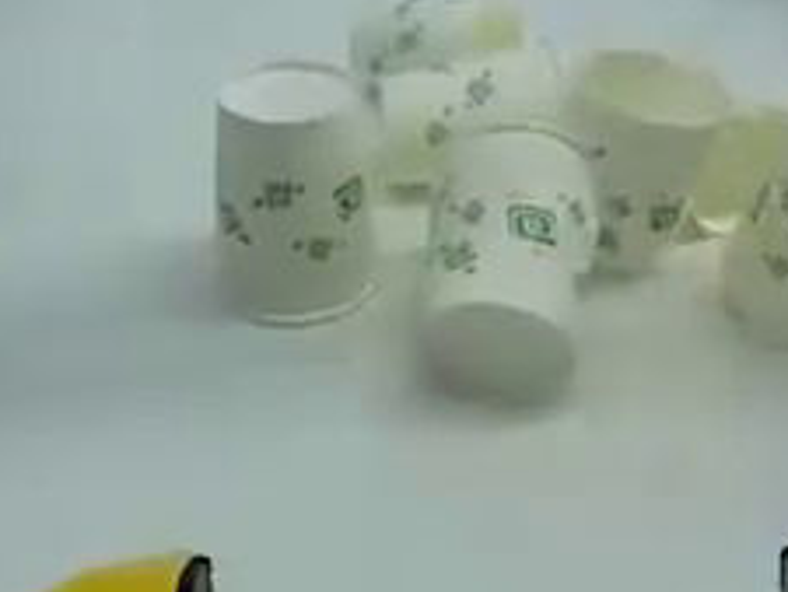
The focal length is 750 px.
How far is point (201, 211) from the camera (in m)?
0.335
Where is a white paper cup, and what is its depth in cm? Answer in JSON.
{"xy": [516, 236], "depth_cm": 24.9}
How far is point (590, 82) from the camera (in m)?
0.313
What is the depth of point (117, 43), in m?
0.486
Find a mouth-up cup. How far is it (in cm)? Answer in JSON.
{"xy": [429, 110], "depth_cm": 33.2}
